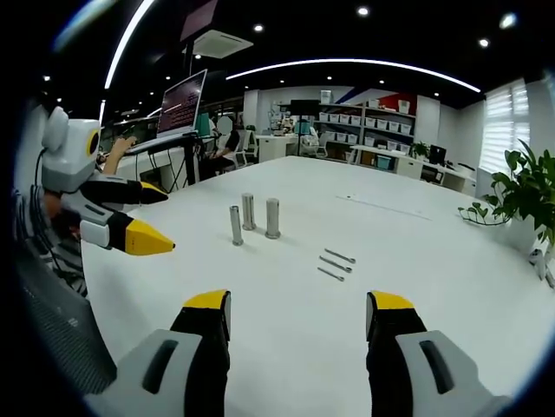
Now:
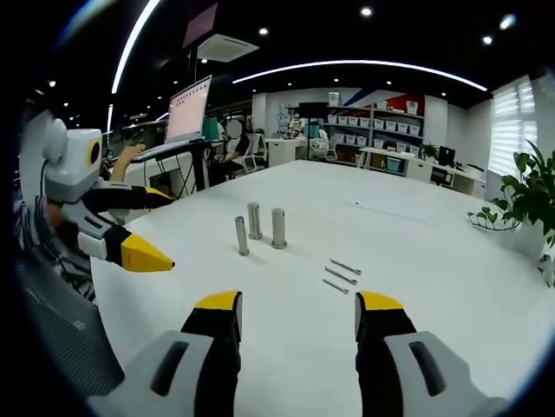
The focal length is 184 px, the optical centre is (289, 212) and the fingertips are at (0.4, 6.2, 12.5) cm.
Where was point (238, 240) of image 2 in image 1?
[233, 230]
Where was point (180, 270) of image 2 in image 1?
[174, 261]
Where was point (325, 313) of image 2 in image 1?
[321, 300]
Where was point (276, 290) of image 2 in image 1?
[270, 279]
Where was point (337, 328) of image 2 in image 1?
[334, 315]
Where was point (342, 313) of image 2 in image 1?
[338, 300]
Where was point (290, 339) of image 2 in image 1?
[287, 327]
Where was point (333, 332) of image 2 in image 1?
[330, 319]
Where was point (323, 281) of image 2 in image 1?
[317, 269]
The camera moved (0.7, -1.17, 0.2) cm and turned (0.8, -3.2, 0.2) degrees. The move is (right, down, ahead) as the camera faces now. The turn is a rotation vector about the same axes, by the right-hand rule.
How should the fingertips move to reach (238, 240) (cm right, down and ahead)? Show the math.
Same point in image 1: (233, 230)
Lens distortion: small
With the camera's turn undone = (233, 230) rotated by (-0.8, 3.2, -0.2) degrees = (244, 232)
Parallax in y = 232 - 240 = -8 px, too small to triangulate
Depth ≈ 27.9 cm
Right of the camera ≈ -7.9 cm
Down from the camera ≈ 4.4 cm
From the fingertips = (right, down, depth) - fingertips = (-7.9, 4.4, 27.9) - (0.4, 6.2, 12.5) = (-8.3, -1.8, 15.4) cm
Between the fingers? no
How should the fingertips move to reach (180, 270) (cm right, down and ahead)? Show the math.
Same point in image 1: (174, 261)
Lens distortion: too large to triangulate
Depth ≈ 23.5 cm
Right of the camera ≈ -16.5 cm
Down from the camera ≈ 8.8 cm
From the fingertips = (right, down, depth) - fingertips = (-16.5, 8.8, 23.5) - (0.4, 6.2, 12.5) = (-16.9, 2.6, 11.0) cm
Between the fingers? no
